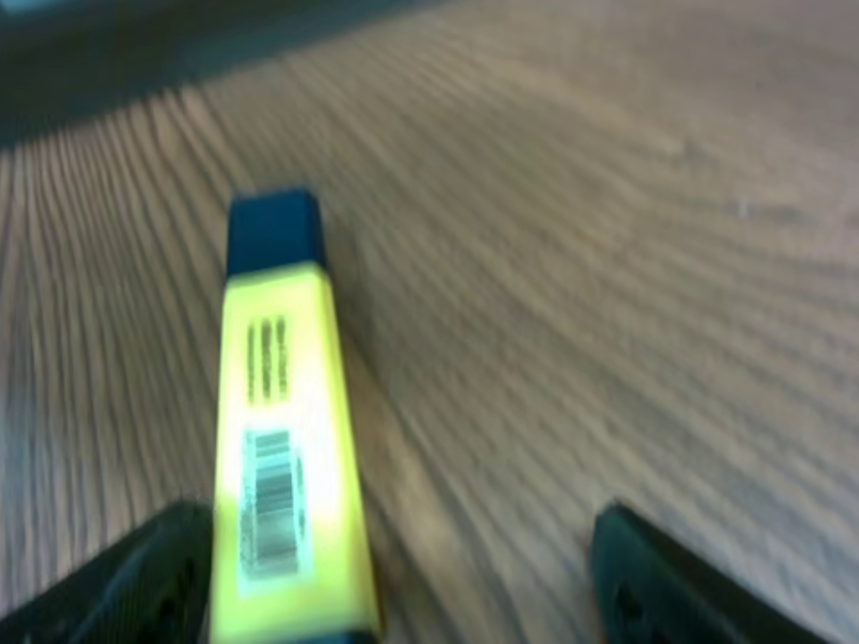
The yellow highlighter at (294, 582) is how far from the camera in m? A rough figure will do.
0.09 m
